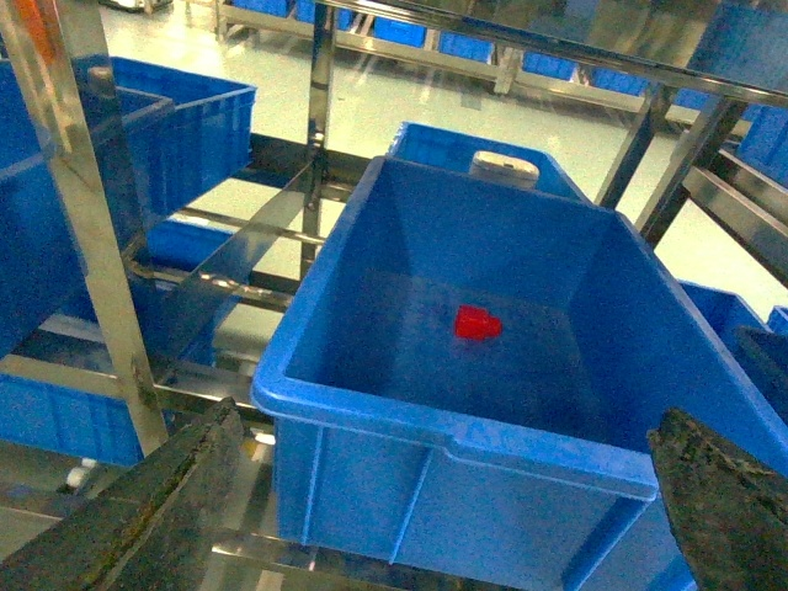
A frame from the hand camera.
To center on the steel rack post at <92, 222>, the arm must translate left.
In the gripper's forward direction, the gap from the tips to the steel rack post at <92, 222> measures 0.262 m.
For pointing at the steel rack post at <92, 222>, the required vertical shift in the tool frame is down.
